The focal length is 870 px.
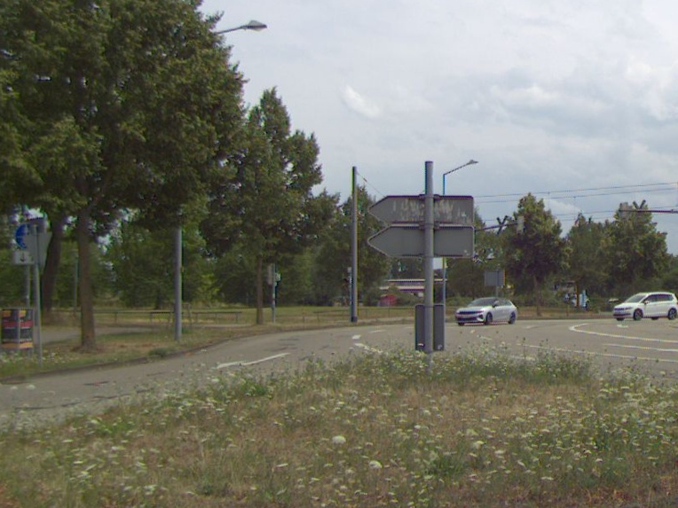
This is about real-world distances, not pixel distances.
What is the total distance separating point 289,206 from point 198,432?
35.3 metres

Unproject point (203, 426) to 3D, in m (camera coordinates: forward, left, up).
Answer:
(8.68, 1.25, -1.60)

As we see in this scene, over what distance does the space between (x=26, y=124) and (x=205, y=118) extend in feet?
16.0

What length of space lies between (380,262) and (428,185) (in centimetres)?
5263

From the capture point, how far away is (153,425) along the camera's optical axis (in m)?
8.96

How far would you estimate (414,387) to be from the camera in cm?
1185

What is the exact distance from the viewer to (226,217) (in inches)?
1635

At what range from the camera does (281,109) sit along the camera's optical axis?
45.3 meters

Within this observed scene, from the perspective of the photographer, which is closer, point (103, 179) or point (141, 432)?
point (141, 432)

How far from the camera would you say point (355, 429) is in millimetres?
8278

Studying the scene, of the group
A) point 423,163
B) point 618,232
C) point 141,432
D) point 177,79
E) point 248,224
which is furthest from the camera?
point 618,232

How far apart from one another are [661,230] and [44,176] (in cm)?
5767

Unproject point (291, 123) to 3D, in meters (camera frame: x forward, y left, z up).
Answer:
(44.70, 2.15, 6.18)

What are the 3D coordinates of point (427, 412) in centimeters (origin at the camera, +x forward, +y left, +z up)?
(918, -95, -162)

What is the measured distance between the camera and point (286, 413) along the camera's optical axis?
8.63 m

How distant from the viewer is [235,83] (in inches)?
965

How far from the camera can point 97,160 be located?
87.5 ft

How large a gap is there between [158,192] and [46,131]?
581cm

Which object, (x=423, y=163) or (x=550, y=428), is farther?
(x=423, y=163)

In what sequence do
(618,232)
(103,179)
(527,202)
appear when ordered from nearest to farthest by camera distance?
(103,179), (527,202), (618,232)

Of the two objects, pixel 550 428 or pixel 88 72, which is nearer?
pixel 550 428

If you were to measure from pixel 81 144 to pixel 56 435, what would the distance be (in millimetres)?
14295

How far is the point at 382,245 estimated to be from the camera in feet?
47.7
